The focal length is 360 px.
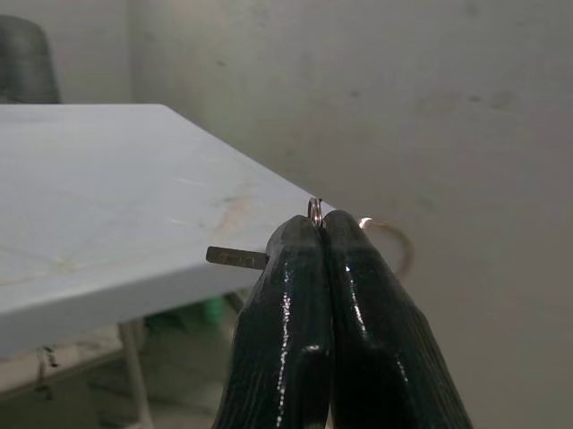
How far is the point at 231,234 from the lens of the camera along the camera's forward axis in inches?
14.63

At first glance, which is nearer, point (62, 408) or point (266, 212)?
point (266, 212)

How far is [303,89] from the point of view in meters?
0.833

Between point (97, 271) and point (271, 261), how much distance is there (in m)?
0.267

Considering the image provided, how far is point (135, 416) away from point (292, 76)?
864 mm

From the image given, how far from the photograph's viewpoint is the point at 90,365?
37.00 inches

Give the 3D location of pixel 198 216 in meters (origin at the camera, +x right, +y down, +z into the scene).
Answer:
(-0.096, 0.008, 0.395)

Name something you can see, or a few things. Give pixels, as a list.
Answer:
- small ring (315, 212)
- bigger ring (387, 239)

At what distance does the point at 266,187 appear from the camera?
498mm

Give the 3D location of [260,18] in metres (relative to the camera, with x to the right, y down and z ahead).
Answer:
(-0.067, -0.480, 0.917)

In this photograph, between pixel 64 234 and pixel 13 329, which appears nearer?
pixel 13 329

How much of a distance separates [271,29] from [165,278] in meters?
0.769

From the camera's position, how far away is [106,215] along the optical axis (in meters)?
0.373

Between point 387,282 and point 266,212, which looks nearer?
point 387,282

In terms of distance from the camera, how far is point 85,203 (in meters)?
0.395

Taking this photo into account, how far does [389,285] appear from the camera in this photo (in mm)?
66

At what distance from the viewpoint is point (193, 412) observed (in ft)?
2.938

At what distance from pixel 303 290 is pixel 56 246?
323mm
